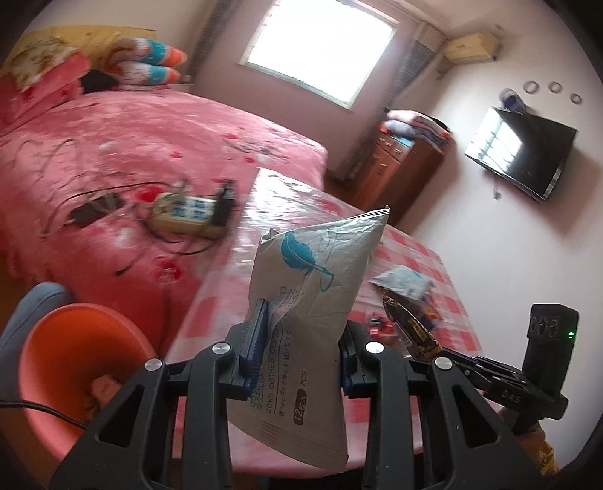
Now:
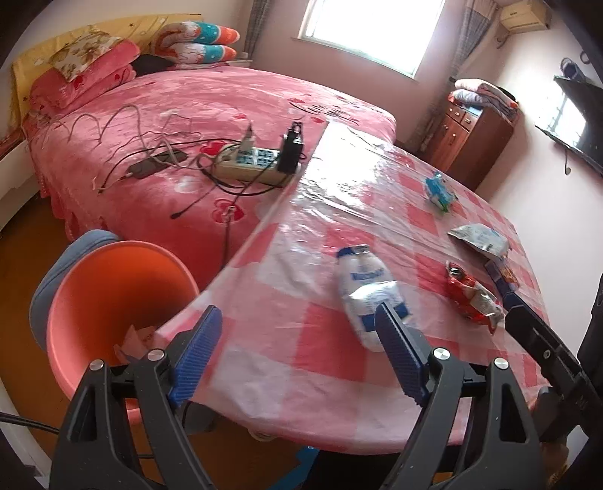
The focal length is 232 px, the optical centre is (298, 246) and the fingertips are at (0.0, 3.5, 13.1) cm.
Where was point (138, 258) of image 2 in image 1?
[89, 321]
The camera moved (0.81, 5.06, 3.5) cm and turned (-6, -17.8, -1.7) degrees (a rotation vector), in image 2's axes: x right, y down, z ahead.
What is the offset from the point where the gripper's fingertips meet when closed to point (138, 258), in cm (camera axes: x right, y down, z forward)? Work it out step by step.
Match in image 1: (89, 321)
Lens distortion: too large to triangulate
Estimated depth ≈ 25.2 cm
Right of the camera ≈ -20.9 cm
Down from the camera ≈ 1.7 cm
From the fingertips = (right, down, depth) - fingertips = (-20.9, 1.7, 25.2) - (0.0, 3.5, 13.1) = (-20.9, -1.8, 12.1) cm
Between the fingers? no
